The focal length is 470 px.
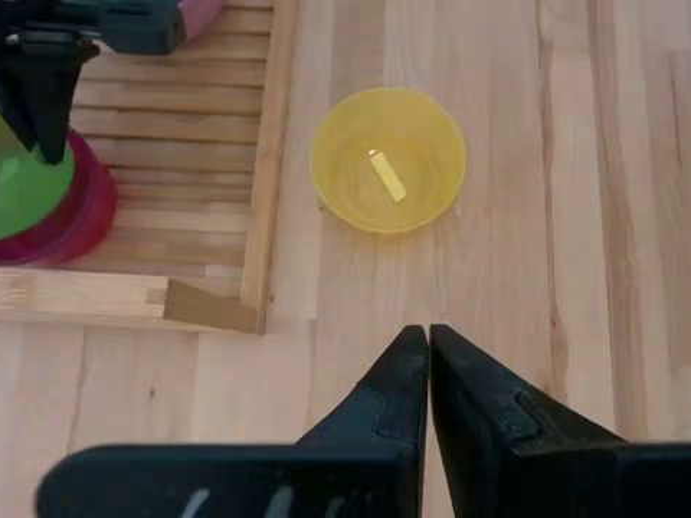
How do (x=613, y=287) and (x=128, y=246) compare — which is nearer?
(x=613, y=287)

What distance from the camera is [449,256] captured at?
0.381m

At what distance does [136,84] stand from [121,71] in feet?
0.063

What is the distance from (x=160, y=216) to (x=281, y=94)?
0.480 feet

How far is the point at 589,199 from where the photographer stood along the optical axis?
0.380 metres

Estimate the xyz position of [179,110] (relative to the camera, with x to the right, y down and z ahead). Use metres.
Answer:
(-0.145, -0.131, 0.424)

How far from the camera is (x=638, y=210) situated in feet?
1.228

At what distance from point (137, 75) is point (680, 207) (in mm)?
490

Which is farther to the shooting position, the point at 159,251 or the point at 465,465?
the point at 159,251

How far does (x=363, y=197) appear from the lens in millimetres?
396

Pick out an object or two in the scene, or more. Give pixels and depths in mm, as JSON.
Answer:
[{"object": "red bowl", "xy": [68, 220], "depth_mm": 357}, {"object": "yellow bowl", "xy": [390, 160], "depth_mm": 400}]

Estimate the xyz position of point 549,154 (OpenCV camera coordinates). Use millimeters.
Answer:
(177, -91, 391)

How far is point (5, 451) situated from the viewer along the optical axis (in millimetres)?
381

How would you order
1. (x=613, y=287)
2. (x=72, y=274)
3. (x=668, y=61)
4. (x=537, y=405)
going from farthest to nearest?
(x=668, y=61), (x=613, y=287), (x=72, y=274), (x=537, y=405)

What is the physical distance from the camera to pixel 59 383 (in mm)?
388

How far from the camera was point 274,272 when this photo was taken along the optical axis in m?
0.391

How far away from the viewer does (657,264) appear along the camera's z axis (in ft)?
1.195

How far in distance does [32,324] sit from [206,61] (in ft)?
0.876
